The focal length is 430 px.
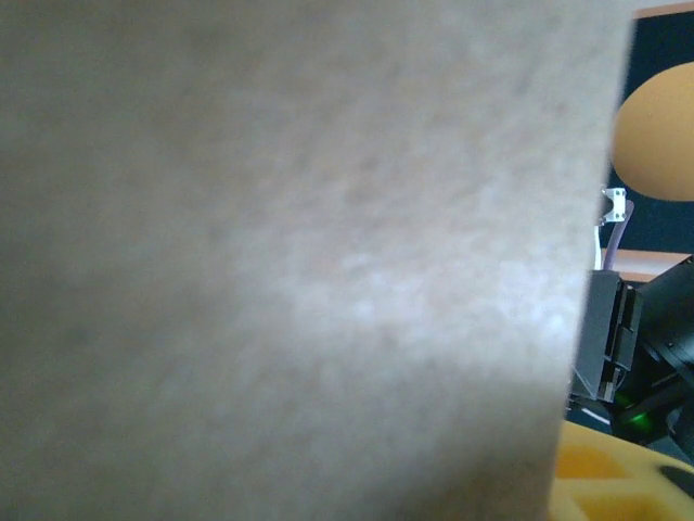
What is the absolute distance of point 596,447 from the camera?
6.9 cm

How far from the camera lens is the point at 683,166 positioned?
559 millimetres

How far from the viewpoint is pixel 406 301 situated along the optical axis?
4.3cm

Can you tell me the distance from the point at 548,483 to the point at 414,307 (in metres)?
0.030

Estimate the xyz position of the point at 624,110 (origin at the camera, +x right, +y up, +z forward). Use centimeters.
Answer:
(38.2, 20.9, 58.1)

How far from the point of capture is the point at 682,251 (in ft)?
1.856

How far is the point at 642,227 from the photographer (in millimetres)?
583

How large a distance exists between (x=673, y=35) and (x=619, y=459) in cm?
70.1

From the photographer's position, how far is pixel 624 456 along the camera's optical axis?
0.066m

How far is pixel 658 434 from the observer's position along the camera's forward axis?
0.260 m

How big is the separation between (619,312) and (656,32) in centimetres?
54.9

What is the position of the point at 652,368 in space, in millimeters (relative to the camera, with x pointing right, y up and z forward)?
(203, -70, 280)

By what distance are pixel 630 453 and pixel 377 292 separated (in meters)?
0.056

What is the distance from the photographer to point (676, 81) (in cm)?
55.6

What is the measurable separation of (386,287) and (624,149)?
2.233 ft

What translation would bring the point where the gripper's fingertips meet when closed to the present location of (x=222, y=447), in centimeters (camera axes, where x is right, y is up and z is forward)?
(-1.4, 1.6, -5.1)

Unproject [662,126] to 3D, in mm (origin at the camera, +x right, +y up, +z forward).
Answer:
(423, 182, 566)

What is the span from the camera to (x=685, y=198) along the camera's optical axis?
0.561 m

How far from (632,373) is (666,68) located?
1.605 feet
